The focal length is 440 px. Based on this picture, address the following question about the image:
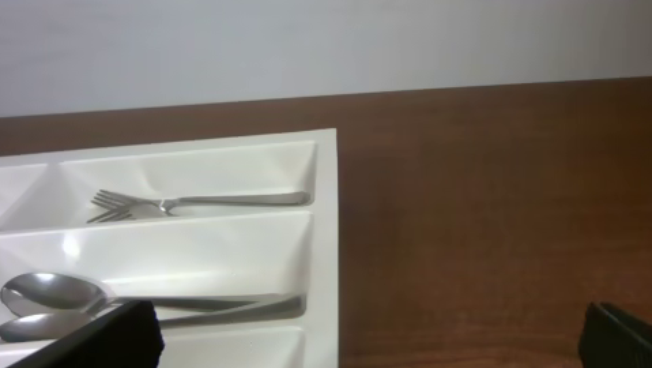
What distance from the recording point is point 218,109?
612 millimetres

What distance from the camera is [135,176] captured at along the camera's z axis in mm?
430

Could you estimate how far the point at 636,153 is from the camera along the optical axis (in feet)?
1.39

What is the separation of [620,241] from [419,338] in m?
0.18

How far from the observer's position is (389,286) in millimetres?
321

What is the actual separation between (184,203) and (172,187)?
23 millimetres

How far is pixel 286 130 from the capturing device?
543mm

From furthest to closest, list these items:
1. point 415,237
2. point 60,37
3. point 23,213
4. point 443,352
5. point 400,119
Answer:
point 60,37
point 400,119
point 23,213
point 415,237
point 443,352

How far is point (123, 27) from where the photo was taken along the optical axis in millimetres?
583

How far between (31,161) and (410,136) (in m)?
0.38

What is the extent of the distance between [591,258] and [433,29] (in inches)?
14.12

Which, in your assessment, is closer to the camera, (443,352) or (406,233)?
(443,352)

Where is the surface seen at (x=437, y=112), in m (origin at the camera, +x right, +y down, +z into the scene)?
(0.141, -0.090, 0.543)

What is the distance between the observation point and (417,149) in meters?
0.47

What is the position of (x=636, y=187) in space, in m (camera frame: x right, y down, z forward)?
(0.285, 0.004, 0.379)

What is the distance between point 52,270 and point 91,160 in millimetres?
111

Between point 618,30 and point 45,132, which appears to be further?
point 45,132

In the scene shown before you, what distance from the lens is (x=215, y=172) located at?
425 mm

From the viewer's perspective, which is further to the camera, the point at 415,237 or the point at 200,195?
the point at 200,195

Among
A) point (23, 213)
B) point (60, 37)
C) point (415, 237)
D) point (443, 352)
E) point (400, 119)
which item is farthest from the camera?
point (60, 37)

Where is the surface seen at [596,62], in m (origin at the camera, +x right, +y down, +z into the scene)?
(0.375, -0.168, 0.569)

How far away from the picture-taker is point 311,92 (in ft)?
2.03
